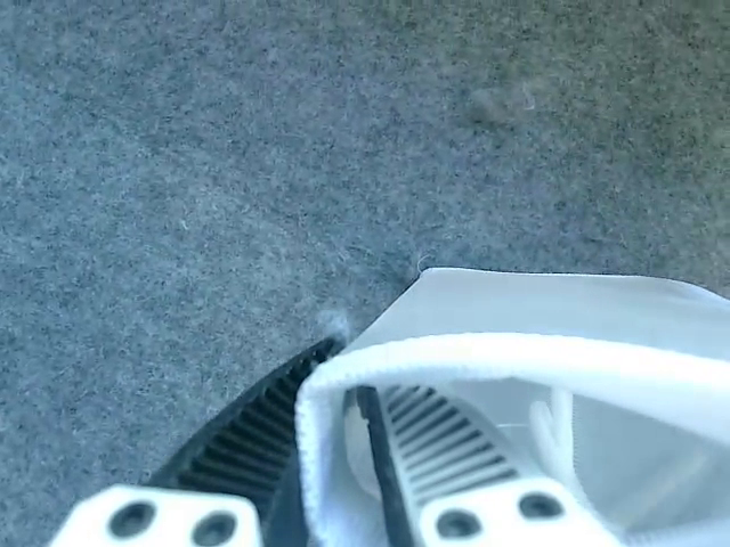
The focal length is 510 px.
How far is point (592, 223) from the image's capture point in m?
0.30

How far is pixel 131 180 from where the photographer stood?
27.7 cm

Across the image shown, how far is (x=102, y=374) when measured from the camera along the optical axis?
267 millimetres

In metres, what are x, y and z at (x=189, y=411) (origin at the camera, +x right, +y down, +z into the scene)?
(-0.091, 0.072, 0.269)

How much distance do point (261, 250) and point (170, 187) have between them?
0.194ft

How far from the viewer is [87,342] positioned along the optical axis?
10.54 inches

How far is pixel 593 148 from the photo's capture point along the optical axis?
301 mm

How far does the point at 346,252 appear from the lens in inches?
11.16

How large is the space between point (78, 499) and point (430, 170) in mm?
253

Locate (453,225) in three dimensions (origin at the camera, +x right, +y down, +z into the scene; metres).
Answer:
(0.050, -0.028, 0.290)

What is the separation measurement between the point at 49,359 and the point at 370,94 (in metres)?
0.22

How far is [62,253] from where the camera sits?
0.27m

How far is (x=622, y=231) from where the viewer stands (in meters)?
0.30

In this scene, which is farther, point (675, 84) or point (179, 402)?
point (675, 84)

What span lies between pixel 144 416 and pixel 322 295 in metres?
0.11

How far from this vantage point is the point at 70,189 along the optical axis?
0.27 metres

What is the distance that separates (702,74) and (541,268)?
0.520 ft

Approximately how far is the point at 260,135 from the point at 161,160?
0.06m

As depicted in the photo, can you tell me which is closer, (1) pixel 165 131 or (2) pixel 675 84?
(1) pixel 165 131

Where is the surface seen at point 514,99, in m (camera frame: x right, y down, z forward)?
(0.087, -0.101, 0.299)

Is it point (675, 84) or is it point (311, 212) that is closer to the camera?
point (311, 212)
